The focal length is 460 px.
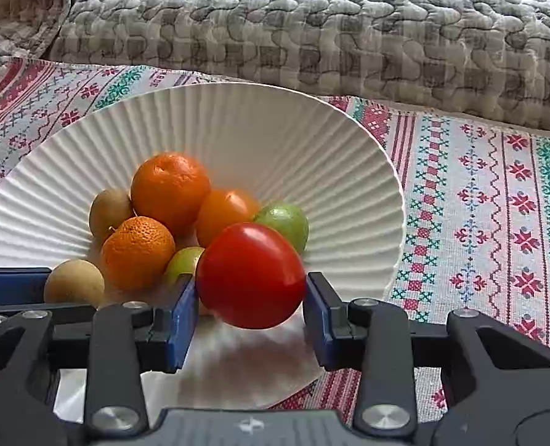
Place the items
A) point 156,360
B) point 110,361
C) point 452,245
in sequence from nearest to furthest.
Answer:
point 110,361 → point 156,360 → point 452,245

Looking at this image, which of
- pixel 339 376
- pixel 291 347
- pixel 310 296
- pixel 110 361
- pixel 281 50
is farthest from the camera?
pixel 281 50

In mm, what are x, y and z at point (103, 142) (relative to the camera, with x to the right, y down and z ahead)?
(-104, -48, 261)

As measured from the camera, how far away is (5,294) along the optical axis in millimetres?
166

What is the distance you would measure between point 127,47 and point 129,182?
0.174 meters

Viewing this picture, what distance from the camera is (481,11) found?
0.958ft

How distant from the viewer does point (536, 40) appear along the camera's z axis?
0.276 metres

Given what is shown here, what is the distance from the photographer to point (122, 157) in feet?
0.854

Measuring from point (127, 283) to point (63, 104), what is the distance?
192 mm

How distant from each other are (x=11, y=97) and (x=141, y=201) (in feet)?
0.758

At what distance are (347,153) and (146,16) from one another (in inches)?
9.69

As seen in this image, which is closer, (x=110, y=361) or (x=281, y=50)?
(x=110, y=361)

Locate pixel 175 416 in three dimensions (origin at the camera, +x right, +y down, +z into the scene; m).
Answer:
(-0.014, 0.028, 0.060)

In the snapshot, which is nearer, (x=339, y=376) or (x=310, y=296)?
(x=310, y=296)

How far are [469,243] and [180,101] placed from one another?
0.618ft

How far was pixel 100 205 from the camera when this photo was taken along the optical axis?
22.0 centimetres

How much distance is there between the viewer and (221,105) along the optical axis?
0.271m

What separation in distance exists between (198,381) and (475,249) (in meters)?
0.149

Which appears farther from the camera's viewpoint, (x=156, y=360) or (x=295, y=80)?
(x=295, y=80)

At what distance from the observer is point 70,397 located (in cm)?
14.4

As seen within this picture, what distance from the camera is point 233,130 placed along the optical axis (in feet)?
0.868

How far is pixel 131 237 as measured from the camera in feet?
0.646

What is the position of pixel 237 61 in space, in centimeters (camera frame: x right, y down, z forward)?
(-2.9, -12.6, 34.2)
